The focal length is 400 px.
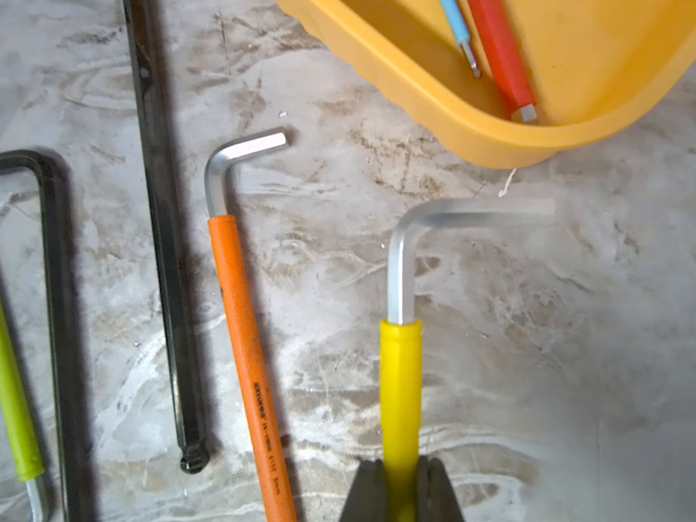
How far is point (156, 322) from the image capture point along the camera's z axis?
19.9 centimetres

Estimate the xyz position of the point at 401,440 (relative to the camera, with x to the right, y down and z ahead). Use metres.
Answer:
(0.012, 0.035, 0.085)

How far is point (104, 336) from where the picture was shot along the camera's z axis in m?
0.202

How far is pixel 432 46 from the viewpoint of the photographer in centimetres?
18.2

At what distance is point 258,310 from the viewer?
0.191 meters

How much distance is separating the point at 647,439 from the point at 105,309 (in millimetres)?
248

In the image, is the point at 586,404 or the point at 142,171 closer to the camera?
the point at 586,404

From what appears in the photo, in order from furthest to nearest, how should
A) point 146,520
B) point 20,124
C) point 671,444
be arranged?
point 20,124
point 146,520
point 671,444

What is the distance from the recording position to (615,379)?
0.529ft

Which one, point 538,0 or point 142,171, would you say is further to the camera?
point 142,171

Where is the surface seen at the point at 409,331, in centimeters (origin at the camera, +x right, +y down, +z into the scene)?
(1.3, 1.4, 8.5)

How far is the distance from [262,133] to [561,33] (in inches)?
5.66

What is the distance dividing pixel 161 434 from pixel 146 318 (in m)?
0.049

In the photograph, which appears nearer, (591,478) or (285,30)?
(591,478)

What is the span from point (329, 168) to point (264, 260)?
49 millimetres

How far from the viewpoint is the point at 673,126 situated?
0.537 feet

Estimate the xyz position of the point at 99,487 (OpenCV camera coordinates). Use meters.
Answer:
(-0.108, 0.093, 0.197)

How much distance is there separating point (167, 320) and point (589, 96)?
0.209 meters

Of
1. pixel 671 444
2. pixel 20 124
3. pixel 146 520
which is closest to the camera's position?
pixel 671 444

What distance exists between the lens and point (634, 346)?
0.161 metres

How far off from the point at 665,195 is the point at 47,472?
0.299 metres

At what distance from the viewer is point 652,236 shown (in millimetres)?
162

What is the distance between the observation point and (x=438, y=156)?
0.181 metres
